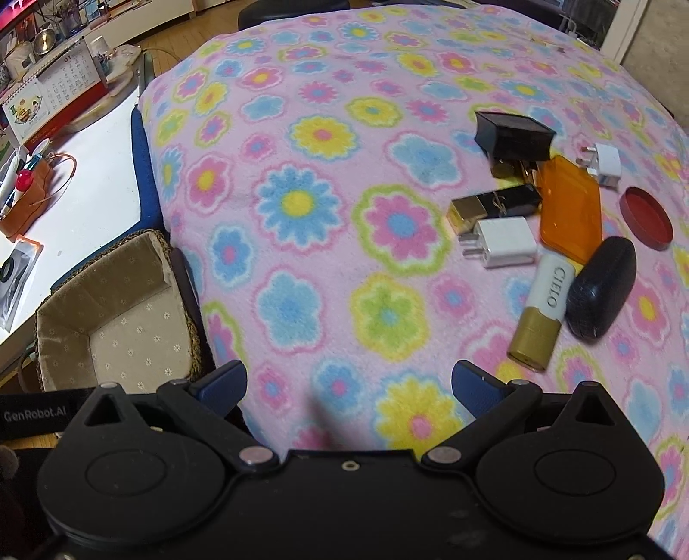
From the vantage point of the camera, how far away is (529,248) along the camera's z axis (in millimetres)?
198

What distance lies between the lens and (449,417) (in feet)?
0.575

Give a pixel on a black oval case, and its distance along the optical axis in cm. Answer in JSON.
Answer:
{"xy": [601, 287], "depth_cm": 15.9}

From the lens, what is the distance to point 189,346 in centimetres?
25.6

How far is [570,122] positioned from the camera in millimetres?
278

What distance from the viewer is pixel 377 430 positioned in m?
0.179

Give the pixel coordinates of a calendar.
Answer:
[52, 99]

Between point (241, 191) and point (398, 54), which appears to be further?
point (398, 54)

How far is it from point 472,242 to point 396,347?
96mm

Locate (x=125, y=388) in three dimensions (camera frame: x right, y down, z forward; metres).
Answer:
(-0.281, 0.130, 0.312)

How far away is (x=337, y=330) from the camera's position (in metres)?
0.204

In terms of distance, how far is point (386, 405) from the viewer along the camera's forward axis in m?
0.184

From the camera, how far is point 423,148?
0.853ft

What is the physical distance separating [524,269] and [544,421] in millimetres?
159

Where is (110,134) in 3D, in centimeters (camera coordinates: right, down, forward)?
(-47.4, -29.3, 44.8)

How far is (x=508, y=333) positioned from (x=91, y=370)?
0.471m

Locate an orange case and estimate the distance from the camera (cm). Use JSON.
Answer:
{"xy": [569, 207], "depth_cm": 22.0}

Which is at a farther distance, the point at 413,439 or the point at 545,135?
the point at 545,135

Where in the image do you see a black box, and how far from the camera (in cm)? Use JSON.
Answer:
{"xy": [513, 134], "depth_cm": 21.9}

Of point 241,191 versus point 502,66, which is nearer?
point 241,191

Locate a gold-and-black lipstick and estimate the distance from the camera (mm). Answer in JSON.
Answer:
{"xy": [495, 205], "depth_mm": 214}

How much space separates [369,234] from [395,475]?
0.612 feet

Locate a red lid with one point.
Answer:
[646,218]
